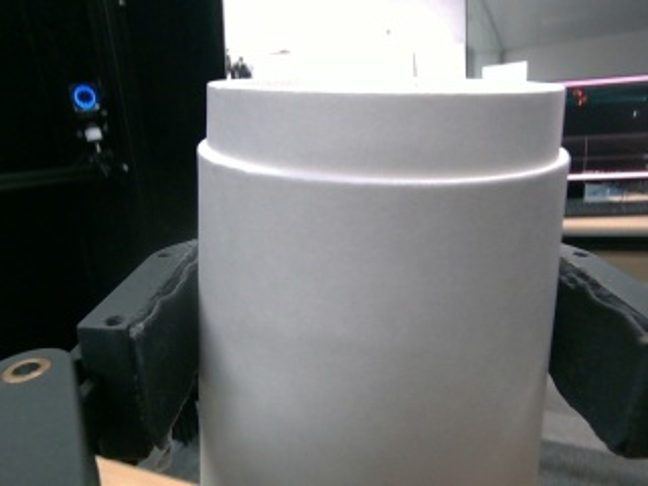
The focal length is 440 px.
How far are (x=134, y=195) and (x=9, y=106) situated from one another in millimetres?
376

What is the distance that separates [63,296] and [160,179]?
0.451 meters

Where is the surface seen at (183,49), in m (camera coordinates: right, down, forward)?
(-0.412, -0.567, 1.290)

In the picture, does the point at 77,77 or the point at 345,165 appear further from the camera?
the point at 77,77

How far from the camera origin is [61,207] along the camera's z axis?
1.249 metres

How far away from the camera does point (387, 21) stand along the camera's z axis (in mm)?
4200

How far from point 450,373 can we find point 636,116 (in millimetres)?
1827

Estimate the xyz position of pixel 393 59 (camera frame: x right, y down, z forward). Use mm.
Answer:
(685, -1792, 4276)

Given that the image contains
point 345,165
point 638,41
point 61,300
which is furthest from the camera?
point 638,41

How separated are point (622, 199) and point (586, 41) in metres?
3.683

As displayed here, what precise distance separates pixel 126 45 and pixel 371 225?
1.540 m

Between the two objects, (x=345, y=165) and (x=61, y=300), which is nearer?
(x=345, y=165)

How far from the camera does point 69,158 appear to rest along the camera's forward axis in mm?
1284

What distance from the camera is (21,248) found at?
1157 mm

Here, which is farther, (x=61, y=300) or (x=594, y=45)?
(x=594, y=45)

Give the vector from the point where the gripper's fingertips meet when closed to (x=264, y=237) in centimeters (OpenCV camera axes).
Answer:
(-1.9, -0.7, -5.3)

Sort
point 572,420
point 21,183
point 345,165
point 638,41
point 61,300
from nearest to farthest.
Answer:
point 345,165 < point 21,183 < point 61,300 < point 572,420 < point 638,41

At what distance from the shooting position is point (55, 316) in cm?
124.8

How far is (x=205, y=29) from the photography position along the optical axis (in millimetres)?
1245

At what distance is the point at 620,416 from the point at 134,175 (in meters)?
1.422

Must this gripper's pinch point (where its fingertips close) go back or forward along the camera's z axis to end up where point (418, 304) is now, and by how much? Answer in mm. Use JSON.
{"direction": "back", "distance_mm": 55}

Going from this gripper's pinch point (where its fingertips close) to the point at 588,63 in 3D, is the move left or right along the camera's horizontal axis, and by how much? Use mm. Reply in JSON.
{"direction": "right", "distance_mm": 2614}

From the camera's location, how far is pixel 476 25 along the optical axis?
440.8cm

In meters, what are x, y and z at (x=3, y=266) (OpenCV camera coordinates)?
(-0.814, 0.059, 1.120)

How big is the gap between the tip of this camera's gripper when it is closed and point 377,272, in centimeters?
5.7

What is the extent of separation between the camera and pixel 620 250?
127.6 cm

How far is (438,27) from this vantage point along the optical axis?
4244 millimetres
